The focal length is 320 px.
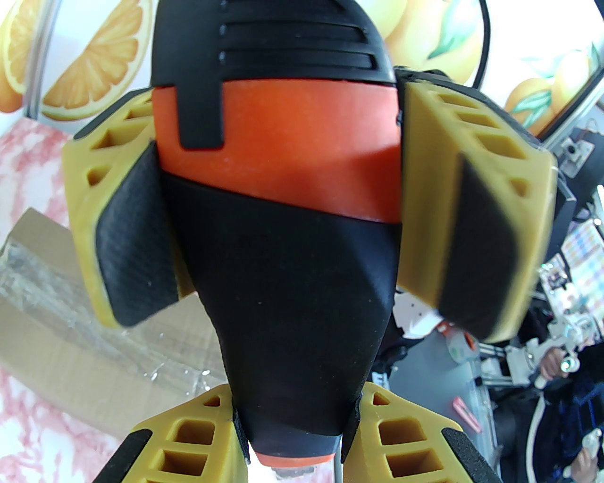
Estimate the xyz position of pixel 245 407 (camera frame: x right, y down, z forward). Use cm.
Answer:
(-1.3, 4.2, 7.4)

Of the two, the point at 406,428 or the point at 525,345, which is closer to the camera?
the point at 406,428

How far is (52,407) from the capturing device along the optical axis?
23.3 centimetres

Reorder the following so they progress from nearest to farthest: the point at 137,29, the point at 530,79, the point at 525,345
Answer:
the point at 137,29 < the point at 530,79 < the point at 525,345

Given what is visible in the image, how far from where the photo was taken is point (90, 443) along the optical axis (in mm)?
237

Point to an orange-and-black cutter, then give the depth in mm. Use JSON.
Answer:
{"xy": [283, 264], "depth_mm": 52}

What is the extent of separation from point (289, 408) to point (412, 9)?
55.3cm

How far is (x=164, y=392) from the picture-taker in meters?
0.20

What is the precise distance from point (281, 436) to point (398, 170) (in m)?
0.08

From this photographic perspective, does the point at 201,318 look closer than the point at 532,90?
Yes

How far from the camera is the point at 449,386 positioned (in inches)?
25.24

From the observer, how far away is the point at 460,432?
0.06 meters

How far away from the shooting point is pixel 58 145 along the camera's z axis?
43.4 cm

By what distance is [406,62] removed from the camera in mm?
453

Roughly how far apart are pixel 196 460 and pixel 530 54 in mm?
741

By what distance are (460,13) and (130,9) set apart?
0.56m

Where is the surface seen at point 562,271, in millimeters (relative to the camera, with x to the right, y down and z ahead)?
(2784, 297, 2343)

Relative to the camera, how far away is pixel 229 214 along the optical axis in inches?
1.92
